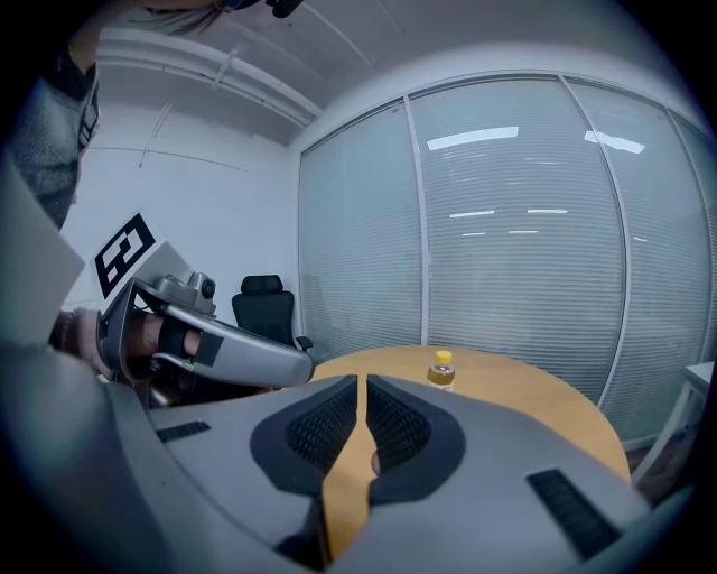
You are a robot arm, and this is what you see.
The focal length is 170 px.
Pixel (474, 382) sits 47.1cm from the camera.
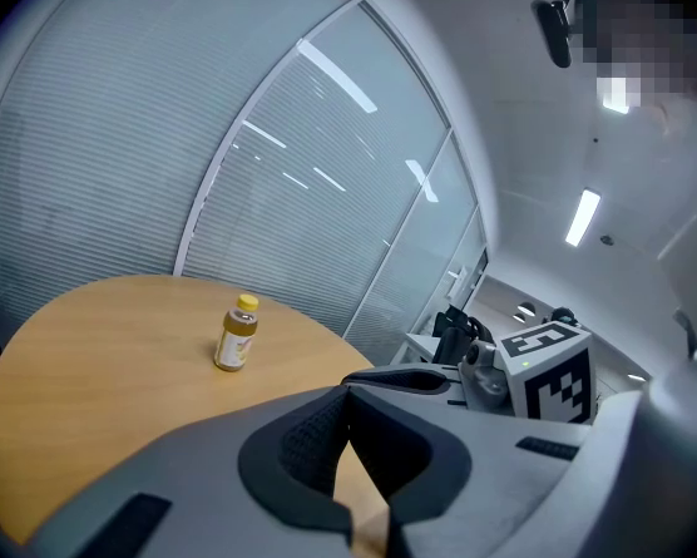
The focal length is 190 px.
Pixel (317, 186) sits 84.4cm from the camera.
